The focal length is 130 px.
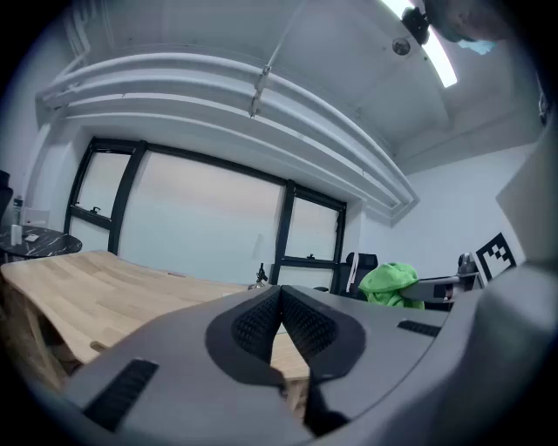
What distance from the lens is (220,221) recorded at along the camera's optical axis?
1.18 m

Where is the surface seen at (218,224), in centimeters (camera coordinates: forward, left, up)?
(117.2, 56.0, -1.0)

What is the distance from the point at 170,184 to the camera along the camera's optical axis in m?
1.00

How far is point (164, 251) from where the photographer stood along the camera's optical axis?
0.96 m

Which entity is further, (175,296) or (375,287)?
(175,296)

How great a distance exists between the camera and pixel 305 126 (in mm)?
862

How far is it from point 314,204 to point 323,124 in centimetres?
89.5

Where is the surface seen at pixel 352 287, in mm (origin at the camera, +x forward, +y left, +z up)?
(1185, -777, -676)

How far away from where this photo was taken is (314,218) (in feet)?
5.09

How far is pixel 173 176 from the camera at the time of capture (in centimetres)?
101.1

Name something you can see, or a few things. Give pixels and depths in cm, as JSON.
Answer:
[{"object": "cloth", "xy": [387, 282], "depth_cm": 16.9}]

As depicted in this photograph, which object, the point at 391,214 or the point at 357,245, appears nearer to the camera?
the point at 357,245

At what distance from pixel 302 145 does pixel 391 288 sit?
1232 millimetres

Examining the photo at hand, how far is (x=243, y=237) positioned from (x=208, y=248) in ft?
1.14

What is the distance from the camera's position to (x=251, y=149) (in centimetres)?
98.4

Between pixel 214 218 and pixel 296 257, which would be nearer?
pixel 214 218

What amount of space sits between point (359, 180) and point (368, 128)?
101.0cm

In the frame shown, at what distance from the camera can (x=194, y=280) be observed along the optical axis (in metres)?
0.71
